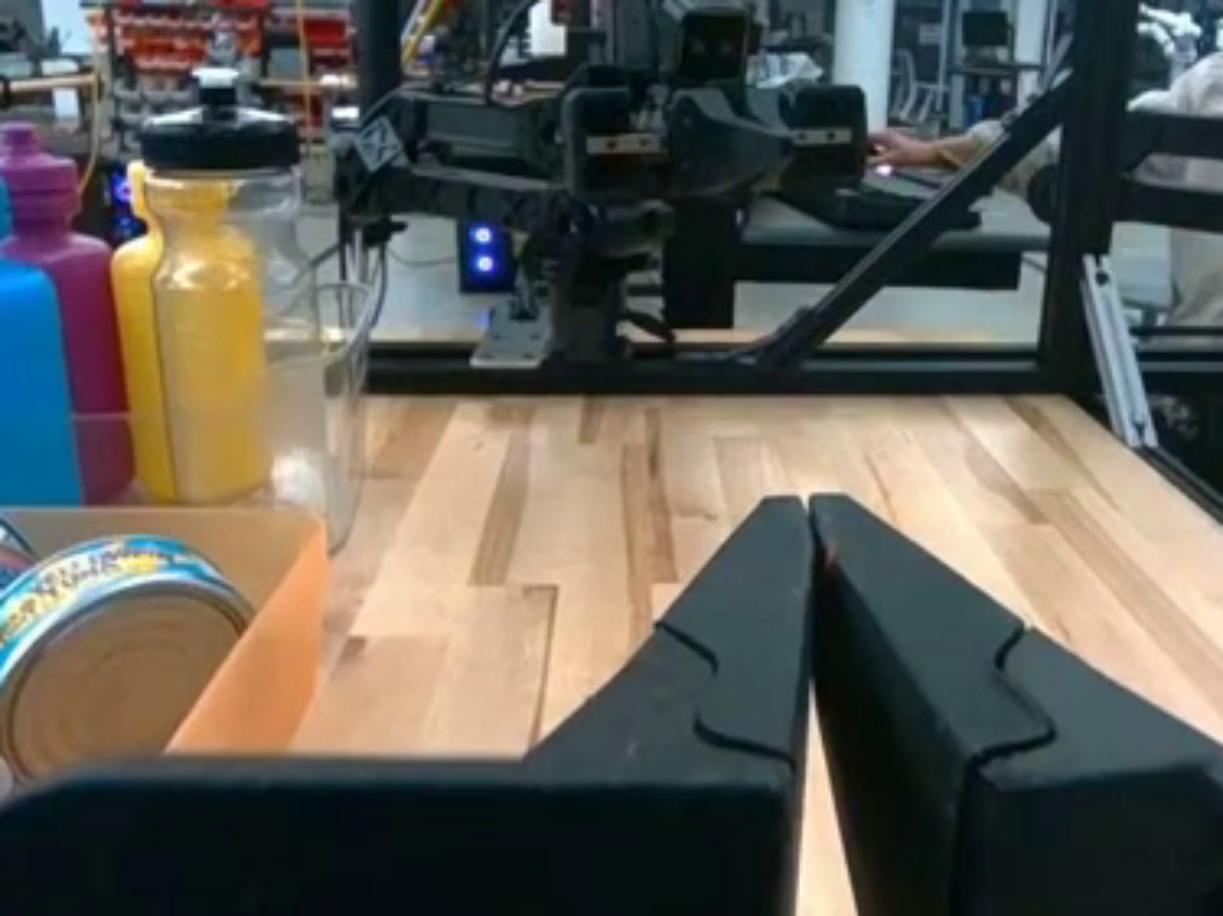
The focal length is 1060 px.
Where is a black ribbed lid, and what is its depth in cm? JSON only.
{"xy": [223, 138], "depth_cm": 46.8}
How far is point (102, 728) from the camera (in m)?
0.331
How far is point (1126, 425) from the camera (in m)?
0.712
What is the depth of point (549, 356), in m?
0.778
